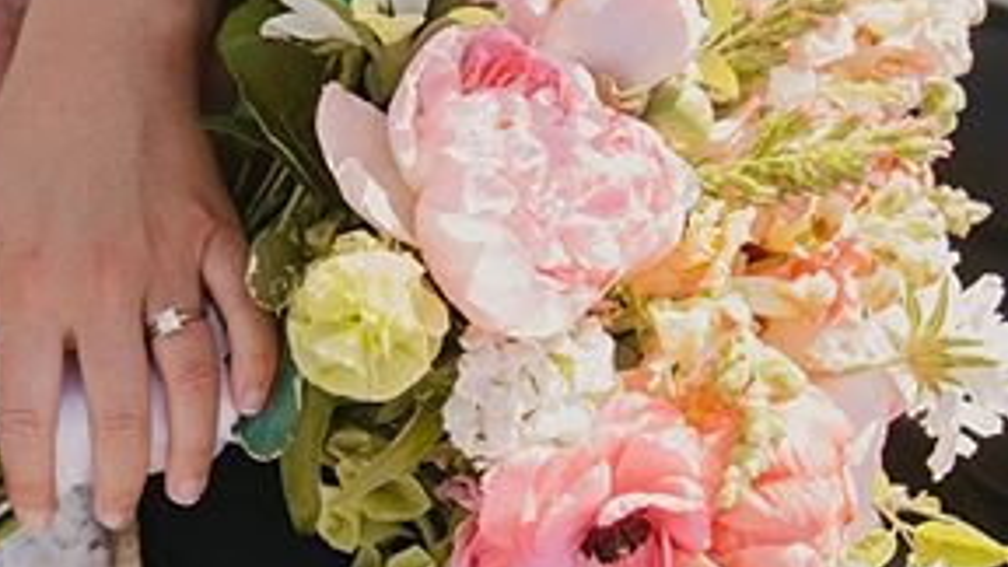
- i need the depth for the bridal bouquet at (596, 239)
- around 45.9 inches
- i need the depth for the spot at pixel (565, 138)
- around 46.1 inches
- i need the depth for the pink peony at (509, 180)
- around 45.8 inches
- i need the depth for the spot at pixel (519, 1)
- around 47.9 inches
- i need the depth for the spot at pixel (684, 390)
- around 47.3 inches
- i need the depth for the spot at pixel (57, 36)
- around 54.3 inches
